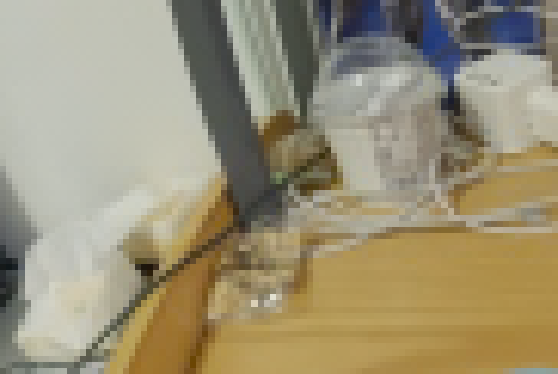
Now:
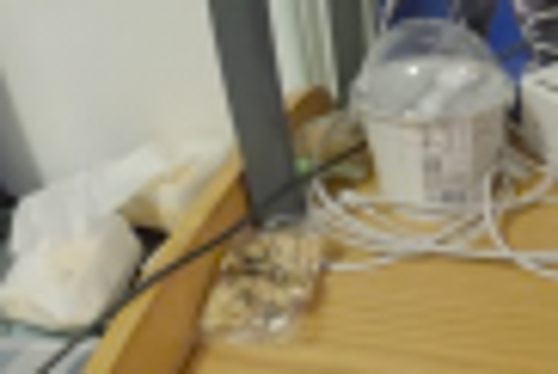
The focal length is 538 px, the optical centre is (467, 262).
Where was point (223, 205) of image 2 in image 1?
[214, 215]
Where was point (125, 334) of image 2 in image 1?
[141, 328]
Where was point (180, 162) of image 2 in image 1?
[169, 197]
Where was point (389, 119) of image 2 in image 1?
[343, 123]
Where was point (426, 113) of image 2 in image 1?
[372, 112]
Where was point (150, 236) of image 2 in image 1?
[148, 268]
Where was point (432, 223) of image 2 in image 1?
[392, 207]
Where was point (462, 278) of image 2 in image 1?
[423, 245]
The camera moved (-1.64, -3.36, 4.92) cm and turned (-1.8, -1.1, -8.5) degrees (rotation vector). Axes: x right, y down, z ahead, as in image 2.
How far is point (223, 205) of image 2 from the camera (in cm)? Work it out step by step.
Match in image 1: (214, 215)
Lens distortion: too large to triangulate
Estimated depth: about 29.4 cm
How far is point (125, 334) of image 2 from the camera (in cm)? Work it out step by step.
Match in image 1: (141, 328)
Lens distortion: too large to triangulate
Estimated depth: about 21.1 cm
